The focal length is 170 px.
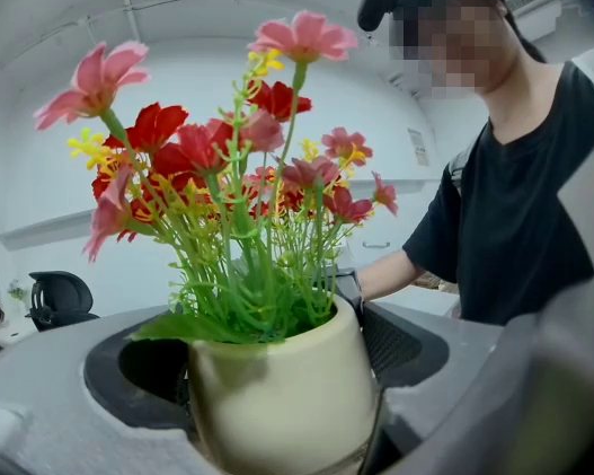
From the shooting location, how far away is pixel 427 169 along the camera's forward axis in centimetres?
219.3

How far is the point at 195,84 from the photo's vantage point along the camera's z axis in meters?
0.63

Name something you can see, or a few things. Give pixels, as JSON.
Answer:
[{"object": "pot", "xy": [280, 398]}, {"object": "flowers", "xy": [240, 161]}]

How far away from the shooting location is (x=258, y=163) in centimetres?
114.8

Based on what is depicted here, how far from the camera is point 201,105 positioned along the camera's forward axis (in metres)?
0.68

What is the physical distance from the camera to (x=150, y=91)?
515mm
